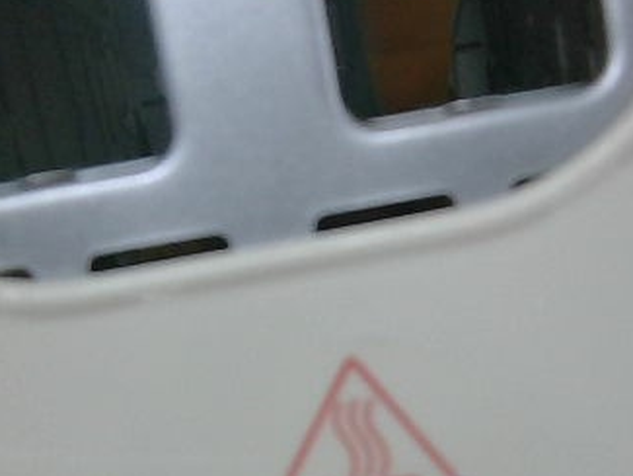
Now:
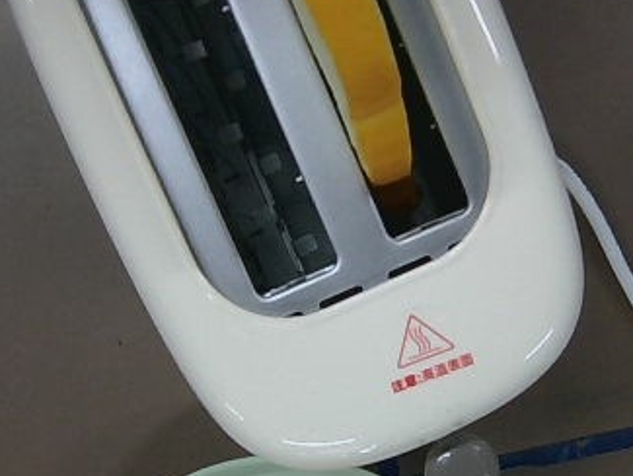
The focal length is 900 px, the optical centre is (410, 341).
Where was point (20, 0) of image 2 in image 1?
out of view
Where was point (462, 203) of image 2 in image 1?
[586, 66]
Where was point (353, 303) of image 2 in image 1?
[189, 279]
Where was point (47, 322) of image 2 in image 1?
out of view
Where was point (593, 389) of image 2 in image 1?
out of view
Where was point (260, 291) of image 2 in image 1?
out of view
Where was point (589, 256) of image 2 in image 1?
out of view
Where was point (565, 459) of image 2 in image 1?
out of view
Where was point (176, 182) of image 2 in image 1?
out of view
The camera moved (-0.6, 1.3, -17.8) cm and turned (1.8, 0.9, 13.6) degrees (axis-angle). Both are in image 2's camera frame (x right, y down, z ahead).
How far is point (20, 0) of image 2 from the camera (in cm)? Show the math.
Same point in image 1: out of view, so can't triangulate
Depth ~ 24.6 cm
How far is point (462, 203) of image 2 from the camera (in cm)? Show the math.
Same point in image 1: (586, 66)
Lens distortion: small
Without the rotation = (586, 66) rotated by (-1.8, -0.9, -13.6) degrees = (505, 66)
Disparity in y = 66 - 203 = -137 px
Pixels from centre = 66 - 341 = -275 px
Depth = (focal length * move down - pixels from centre * move ahead) / disparity = (900 * 1.3 - (-275) * (-17.8)) / (-137) = (1170 - 4895) / (-137) = -3725 / (-137) = 27.2 cm
